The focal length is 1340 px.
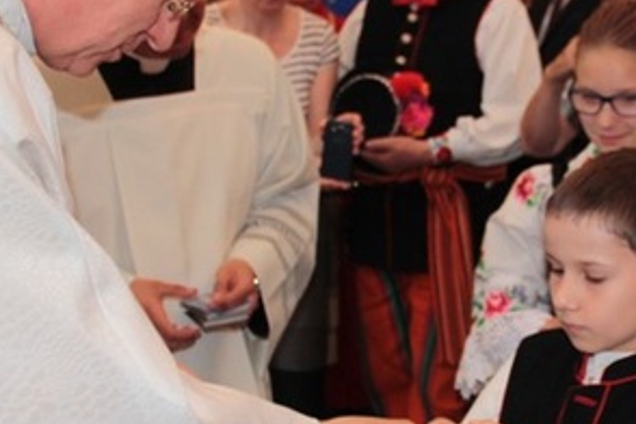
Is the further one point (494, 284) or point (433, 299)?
point (433, 299)

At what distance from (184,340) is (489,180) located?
1778 mm

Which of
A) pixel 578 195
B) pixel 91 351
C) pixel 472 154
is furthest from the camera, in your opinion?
pixel 472 154

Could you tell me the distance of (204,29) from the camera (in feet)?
9.79

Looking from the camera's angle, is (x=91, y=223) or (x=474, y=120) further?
(x=474, y=120)

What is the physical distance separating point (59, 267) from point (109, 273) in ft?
0.24

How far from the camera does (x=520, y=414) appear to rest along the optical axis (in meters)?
2.13

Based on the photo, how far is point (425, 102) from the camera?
4177mm

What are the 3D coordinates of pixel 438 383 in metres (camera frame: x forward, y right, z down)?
(4.13, 0.37, 0.53)

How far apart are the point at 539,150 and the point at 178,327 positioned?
4.88 feet

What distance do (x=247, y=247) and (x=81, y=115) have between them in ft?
1.45

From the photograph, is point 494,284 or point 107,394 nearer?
point 107,394

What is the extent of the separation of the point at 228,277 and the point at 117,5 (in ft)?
3.70

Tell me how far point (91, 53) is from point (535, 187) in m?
1.41

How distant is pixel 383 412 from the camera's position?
14.3 ft

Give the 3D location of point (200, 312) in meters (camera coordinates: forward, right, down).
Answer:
(2.74, -0.24, 0.20)

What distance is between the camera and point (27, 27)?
180 centimetres

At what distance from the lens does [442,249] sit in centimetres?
410

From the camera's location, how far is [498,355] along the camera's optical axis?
9.59ft

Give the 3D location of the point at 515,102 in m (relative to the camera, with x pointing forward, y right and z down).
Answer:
(4.17, 0.62, -0.34)

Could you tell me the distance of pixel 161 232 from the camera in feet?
9.29

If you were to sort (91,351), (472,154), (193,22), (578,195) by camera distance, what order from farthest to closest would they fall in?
(472,154) > (193,22) > (578,195) > (91,351)

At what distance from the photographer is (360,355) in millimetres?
4380
